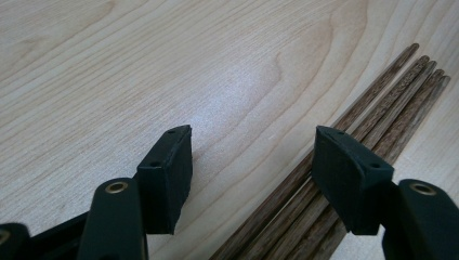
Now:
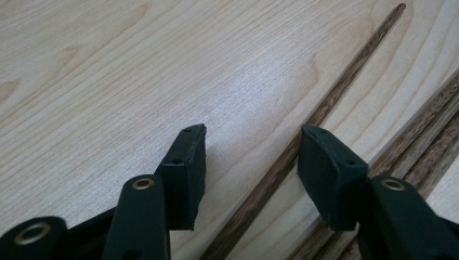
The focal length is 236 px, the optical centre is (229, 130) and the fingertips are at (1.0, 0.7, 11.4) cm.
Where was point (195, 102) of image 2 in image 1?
[160, 97]
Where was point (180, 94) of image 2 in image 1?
[145, 89]
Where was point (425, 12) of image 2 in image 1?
[378, 20]
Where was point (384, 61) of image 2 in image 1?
[342, 62]
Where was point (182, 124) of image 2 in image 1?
[145, 119]
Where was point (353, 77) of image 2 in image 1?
[313, 76]
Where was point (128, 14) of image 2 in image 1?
[94, 10]
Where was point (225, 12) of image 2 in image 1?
[194, 12]
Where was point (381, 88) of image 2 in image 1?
[339, 86]
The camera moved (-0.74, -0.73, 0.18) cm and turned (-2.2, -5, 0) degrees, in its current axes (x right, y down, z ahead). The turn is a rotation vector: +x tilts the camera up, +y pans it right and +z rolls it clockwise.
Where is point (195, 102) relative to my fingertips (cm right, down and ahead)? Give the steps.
Same point in image 1: (160, 97)
Lens distortion: small
Without the rotation = (160, 97) rotated by (2.2, 5, 0) degrees = (182, 89)
Parallax in x = 182 - 195 = -13 px
Pixels from centre = 182 - 229 = -47 px
Depth = (focal length × move right - pixels from centre × move ahead) / parallax = (236 × (-0.74) - (-47) × 0.18) / (-13) = (-174.64 - (-8.46)) / (-13) = -166.18 / (-13) = 12.8 cm
Right of the camera = (x - centre x) × depth / focal length = (195 - 229) × 12.8 / 236 = -1.8 cm
Down from the camera = (y - centre y) × depth / focal length = (102 - 130) × 12.8 / 236 = -1.5 cm
From the fingertips = (right, down, depth) - fingertips = (-1.8, -1.5, 12.8) - (1.0, 0.7, 11.4) = (-2.8, -2.2, 1.4) cm
Between the fingers? no
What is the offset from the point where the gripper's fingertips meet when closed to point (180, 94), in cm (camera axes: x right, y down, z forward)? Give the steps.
Same point in image 1: (145, 89)
Lens distortion: small
Without the rotation = (145, 89) rotated by (2.2, 5, 0) degrees = (167, 81)
Parallax in x = 167 - 180 = -13 px
Pixels from centre = 167 - 229 = -62 px
Depth = (focal length × move right - pixels from centre × move ahead) / parallax = (236 × (-0.74) - (-62) × 0.18) / (-13) = (-174.64 - (-11.16)) / (-13) = -163.48 / (-13) = 12.6 cm
Right of the camera = (x - centre x) × depth / focal length = (180 - 229) × 12.6 / 236 = -2.6 cm
Down from the camera = (y - centre y) × depth / focal length = (94 - 130) × 12.6 / 236 = -1.9 cm
From the fingertips = (right, down, depth) - fingertips = (-2.6, -1.9, 12.6) - (1.0, 0.7, 11.4) = (-3.6, -2.6, 1.2) cm
Between the fingers? no
